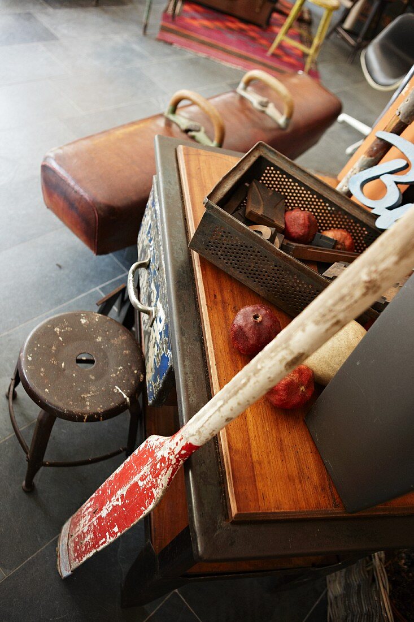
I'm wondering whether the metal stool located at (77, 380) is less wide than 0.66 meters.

yes

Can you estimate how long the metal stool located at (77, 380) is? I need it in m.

0.46 meters

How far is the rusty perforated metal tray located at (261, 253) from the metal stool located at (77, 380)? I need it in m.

0.54 meters

